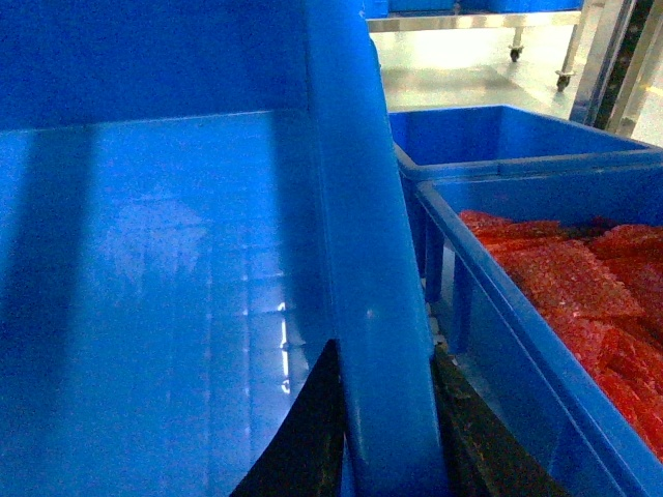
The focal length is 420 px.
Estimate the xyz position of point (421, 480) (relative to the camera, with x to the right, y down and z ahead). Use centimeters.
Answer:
(1.4, 3.9, 7.1)

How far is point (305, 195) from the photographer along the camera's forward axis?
26.9 cm

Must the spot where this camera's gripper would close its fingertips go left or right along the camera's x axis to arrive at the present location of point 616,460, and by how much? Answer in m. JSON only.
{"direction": "right", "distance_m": 0.117}

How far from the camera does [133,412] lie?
21.5 centimetres

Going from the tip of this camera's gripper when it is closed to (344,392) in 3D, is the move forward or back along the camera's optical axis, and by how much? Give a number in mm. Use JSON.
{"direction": "back", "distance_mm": 25}

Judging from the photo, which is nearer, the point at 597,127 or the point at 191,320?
the point at 191,320

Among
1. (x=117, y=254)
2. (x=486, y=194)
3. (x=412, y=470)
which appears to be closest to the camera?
(x=412, y=470)

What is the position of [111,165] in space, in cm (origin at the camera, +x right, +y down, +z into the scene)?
(-15.2, -6.1, 27.5)

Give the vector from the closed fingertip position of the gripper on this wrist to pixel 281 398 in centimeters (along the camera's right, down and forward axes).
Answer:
(-4.0, 5.2, 11.8)

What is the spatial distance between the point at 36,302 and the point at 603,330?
0.427 m

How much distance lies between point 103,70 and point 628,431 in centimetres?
34.7

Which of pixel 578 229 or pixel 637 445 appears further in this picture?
pixel 578 229

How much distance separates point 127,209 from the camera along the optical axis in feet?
0.867

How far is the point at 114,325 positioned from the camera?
0.235m

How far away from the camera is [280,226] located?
10.30 inches

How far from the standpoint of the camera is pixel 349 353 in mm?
77

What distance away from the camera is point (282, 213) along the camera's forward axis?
265 mm

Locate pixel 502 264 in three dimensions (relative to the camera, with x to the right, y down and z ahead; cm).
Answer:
(18.1, 0.9, 46.1)

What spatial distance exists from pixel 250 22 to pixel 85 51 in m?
0.097

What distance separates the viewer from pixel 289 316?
0.238m

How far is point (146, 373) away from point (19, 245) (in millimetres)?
119

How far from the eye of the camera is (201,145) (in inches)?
11.09

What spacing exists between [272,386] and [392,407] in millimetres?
160

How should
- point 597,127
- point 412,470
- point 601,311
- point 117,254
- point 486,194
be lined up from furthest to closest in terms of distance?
point 597,127 > point 486,194 > point 601,311 > point 117,254 > point 412,470

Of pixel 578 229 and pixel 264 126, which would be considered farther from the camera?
pixel 578 229

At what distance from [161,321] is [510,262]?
14.78 inches

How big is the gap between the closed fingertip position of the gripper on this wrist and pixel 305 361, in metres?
0.133
